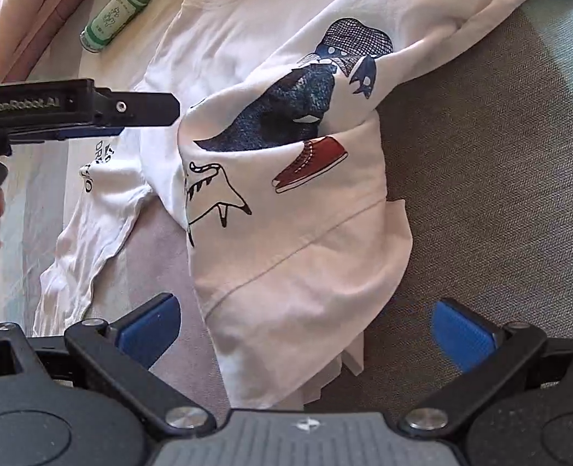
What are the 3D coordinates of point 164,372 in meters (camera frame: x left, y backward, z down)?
(0.108, -0.336, 0.125)

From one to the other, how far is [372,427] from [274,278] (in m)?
0.102

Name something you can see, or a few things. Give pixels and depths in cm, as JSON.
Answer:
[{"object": "bed", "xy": [567, 169], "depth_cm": 16.9}]

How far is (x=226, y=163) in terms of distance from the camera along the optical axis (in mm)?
156

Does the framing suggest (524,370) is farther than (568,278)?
No

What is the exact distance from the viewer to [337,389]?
232 mm

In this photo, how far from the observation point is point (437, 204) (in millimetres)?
213

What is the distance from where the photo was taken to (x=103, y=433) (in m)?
0.052

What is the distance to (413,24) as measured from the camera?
0.630 ft

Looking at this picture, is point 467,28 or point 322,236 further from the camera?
point 467,28

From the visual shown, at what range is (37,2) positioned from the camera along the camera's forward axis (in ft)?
2.310

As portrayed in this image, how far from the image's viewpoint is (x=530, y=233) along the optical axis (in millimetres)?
179

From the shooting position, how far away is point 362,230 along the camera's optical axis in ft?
0.534

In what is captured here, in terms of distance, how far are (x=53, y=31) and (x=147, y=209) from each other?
78.1cm

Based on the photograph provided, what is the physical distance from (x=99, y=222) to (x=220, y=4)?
0.285 meters

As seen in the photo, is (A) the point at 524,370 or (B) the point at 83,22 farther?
(B) the point at 83,22

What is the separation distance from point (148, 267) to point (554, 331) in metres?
0.336

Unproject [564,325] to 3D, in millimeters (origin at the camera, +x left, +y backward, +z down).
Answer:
(-134, -161, 48)
